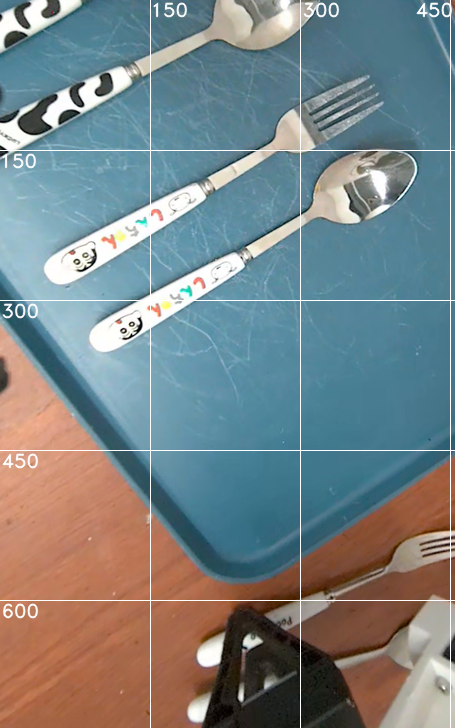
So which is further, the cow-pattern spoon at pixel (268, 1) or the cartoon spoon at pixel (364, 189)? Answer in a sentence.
The cartoon spoon is further away.
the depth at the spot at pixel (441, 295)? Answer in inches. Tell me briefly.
Maybe 11.7 inches.
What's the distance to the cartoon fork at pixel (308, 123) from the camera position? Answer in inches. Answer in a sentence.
Its depth is about 9.7 inches.
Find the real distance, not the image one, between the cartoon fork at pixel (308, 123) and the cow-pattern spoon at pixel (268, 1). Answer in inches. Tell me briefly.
Close to 2.4 inches.
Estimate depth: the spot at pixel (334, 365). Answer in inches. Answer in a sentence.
I'd say 11.9 inches.
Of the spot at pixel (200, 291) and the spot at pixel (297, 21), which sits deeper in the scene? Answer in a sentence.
The spot at pixel (200, 291) is the more distant one.
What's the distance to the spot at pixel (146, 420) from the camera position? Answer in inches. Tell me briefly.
11.8 inches from the camera.
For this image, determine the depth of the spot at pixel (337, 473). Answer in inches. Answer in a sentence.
I'd say 12.9 inches.
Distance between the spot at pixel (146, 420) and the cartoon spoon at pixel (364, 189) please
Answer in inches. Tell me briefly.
Best guess: 6.5 inches.
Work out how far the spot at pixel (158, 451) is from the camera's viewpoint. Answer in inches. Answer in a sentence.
The depth is 12.1 inches.
